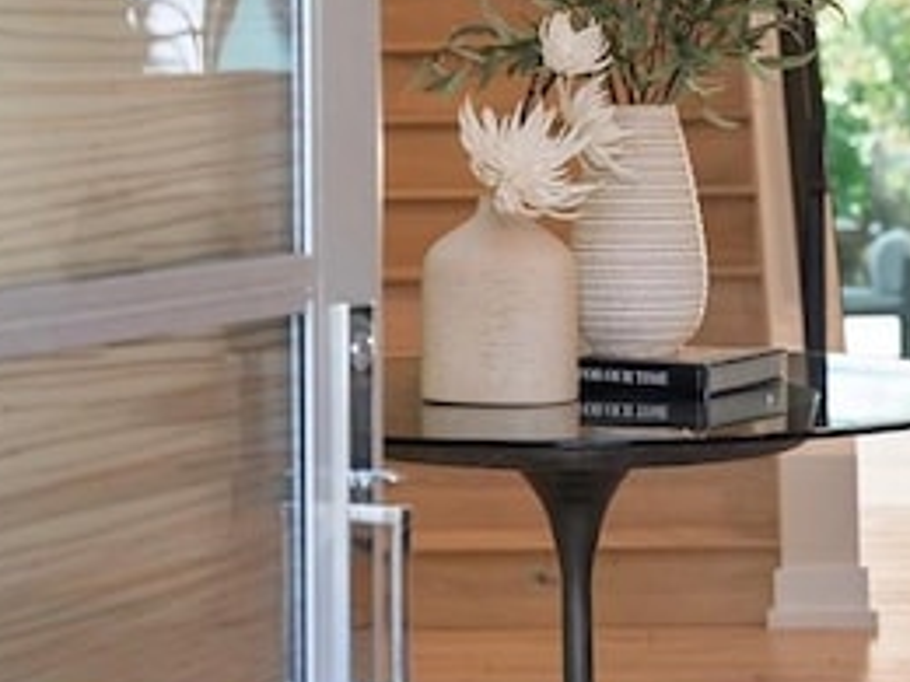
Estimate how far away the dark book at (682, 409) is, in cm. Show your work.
Edge pixels: (581, 410), (785, 405)
Actual size ~ 21.9 cm
Size in the image = sqrt((785 - 581)**2 + (410 - 405)**2) = 204 px
Focal length ~ 2770 px
Distance from the camera = focal length * actual size / size in the image = 2770 * 21.9 / 204 = 297.4 cm
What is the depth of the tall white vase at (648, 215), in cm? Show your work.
Edge pixels: (629, 104), (648, 356)
Actual size ~ 29.0 cm
Size in the image = sqrt((648 - 629)**2 + (356 - 104)**2) = 253 px
Distance from the camera = focal length * actual size / size in the image = 2770 * 29.0 / 253 = 317.5 cm
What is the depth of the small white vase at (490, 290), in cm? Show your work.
Edge pixels: (483, 198), (483, 408)
Actual size ~ 22.4 cm
Size in the image = 408 - 198 = 210 px
Distance from the camera = focal length * actual size / size in the image = 2770 * 22.4 / 210 = 295.5 cm
